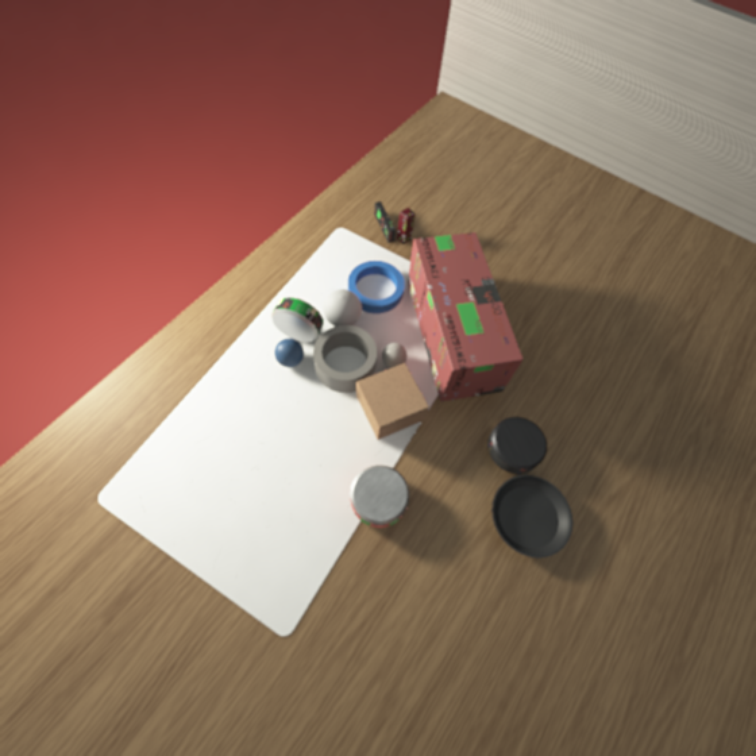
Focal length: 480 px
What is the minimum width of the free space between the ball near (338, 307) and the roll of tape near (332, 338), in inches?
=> 0.4 inches
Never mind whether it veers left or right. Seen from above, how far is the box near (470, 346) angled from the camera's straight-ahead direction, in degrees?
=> 16 deg
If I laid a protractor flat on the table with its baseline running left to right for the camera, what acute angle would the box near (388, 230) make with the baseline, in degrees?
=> 70 deg
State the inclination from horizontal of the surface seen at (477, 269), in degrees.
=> 0 deg
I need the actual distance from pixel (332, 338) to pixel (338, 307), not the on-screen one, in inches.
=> 2.1 inches
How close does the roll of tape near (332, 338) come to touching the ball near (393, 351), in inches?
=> 0.4 inches
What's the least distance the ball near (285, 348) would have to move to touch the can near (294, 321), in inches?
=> 0.5 inches
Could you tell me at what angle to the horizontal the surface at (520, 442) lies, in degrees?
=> 0 deg
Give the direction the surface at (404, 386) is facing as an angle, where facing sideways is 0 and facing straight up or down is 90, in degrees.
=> 90 deg
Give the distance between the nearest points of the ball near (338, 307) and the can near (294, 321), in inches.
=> 0.4 inches
